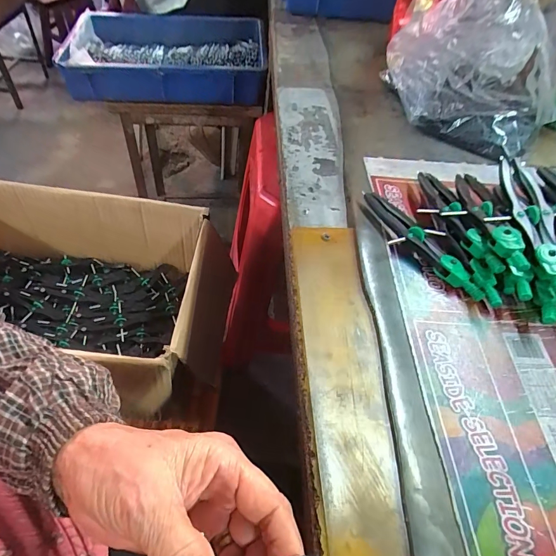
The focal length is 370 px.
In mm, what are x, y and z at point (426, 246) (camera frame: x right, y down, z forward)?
(128, -24, 345)

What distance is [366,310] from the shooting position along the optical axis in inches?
11.75

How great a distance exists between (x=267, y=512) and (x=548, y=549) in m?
0.167

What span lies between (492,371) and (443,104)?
1.132ft

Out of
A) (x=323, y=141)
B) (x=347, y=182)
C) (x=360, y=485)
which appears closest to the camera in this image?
(x=360, y=485)

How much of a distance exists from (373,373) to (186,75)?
0.843 metres

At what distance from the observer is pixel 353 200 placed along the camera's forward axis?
0.393 metres

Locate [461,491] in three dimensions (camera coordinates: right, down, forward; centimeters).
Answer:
(10.8, 12.8, 21.7)

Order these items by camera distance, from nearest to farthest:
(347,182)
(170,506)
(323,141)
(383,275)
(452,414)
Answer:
(170,506), (452,414), (383,275), (347,182), (323,141)

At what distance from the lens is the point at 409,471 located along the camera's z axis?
0.218m

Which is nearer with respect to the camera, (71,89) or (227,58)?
(71,89)

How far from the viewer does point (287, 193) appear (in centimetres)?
39.3

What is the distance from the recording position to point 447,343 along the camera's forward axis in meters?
0.290

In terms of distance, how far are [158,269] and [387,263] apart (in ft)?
1.490

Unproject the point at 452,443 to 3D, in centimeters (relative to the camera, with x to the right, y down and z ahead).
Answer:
(11.1, 10.8, 23.8)

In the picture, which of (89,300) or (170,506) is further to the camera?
(89,300)

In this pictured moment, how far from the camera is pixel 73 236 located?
25.17 inches

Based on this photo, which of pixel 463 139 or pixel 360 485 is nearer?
pixel 360 485

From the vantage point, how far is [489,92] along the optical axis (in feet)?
1.610

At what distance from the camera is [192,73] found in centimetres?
85.8

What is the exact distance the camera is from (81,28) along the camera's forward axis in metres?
1.019

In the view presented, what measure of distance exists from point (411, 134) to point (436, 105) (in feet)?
0.127

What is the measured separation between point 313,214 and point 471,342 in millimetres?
178
